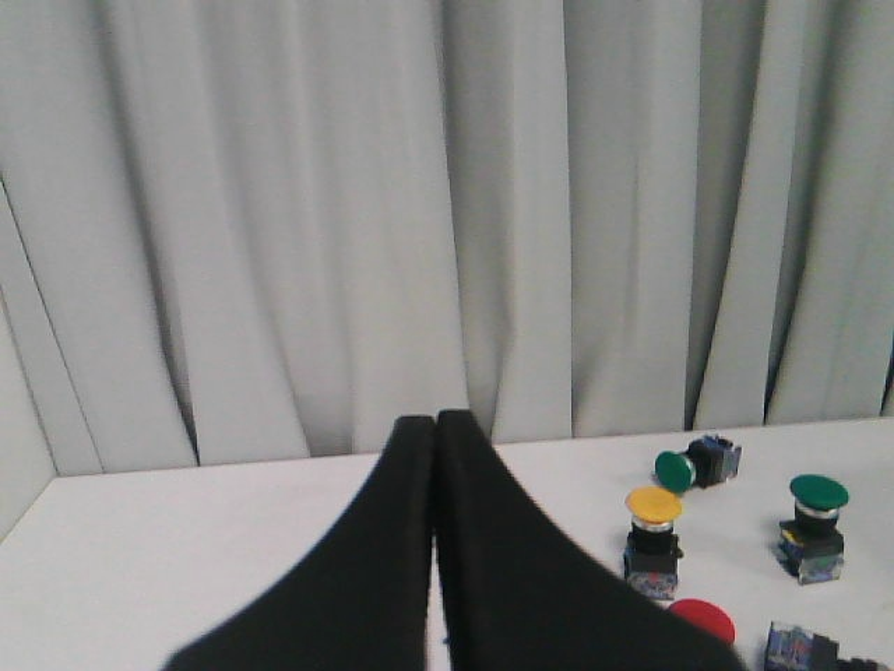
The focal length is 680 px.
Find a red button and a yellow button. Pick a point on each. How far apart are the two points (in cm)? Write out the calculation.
Red button: pixel (703, 608), depth ≈ 40.5 cm
Yellow button: pixel (653, 503), depth ≈ 49.2 cm
Offset in the image plane ≈ 3.6 cm
Depth offset = 49.2 − 40.5 = 8.7 cm
Distance = √(offset in the image plane² + depth offset²) = √(3.6² + 8.7²) = 9.4 cm
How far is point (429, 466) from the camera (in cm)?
10.6
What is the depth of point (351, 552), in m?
0.078
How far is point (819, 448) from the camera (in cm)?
66.9
